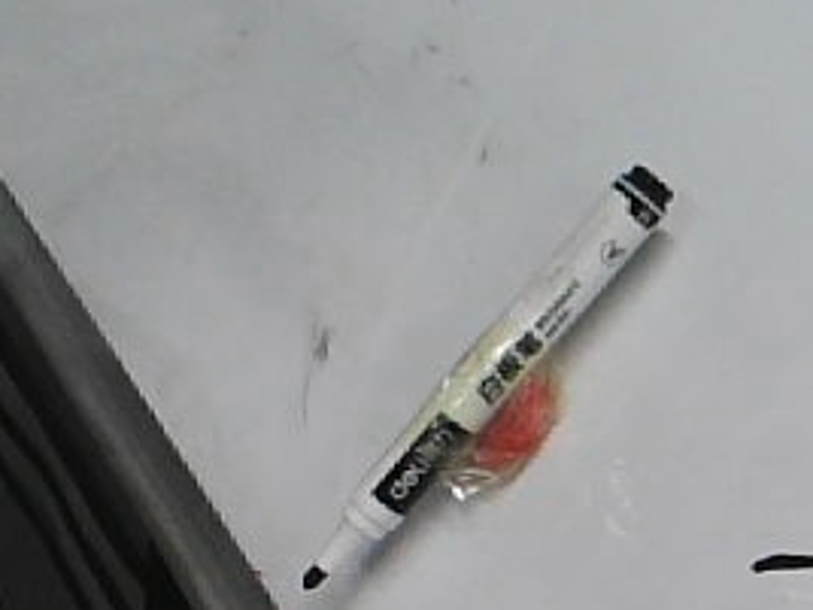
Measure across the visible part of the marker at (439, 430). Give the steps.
Actual size ≈ 13.5 cm
Endpoints: (304, 587), (657, 178)
Apparent size = √((657 − 304)² + (587 − 178)²) = 540 px
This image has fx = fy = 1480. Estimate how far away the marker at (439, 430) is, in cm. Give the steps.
Depth = focal length × actual size ÷ apparent size = 1480 × 13.5 ÷ 540 = 37.0 cm
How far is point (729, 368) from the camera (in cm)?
35.6
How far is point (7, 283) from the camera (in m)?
0.52
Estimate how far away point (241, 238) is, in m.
0.47
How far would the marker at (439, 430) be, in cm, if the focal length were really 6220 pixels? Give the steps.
Depth = focal length × actual size ÷ apparent size = 6220 × 13.5 ÷ 540 = 155.5 cm
